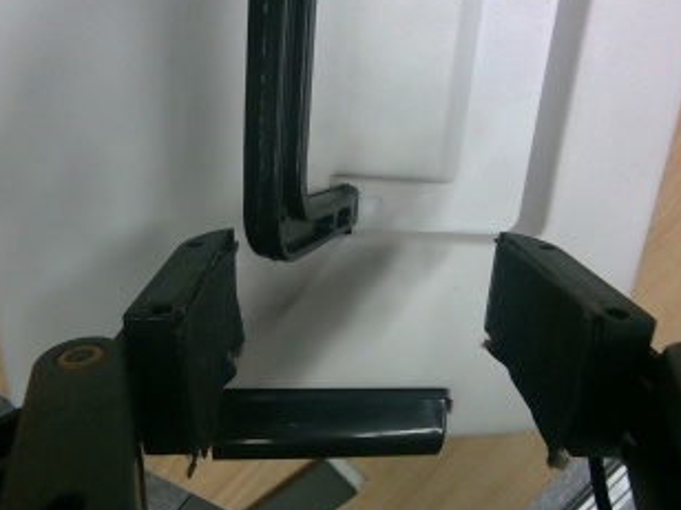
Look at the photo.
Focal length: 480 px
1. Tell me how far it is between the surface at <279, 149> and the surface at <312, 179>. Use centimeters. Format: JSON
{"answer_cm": 5.4}
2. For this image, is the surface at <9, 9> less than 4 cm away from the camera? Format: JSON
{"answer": false}
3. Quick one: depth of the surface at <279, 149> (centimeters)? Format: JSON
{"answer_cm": 6.8}
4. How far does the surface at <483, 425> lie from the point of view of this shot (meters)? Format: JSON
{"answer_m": 0.147}
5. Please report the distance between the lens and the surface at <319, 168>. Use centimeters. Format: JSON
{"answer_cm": 12.1}
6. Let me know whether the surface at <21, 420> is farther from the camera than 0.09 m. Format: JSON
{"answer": false}
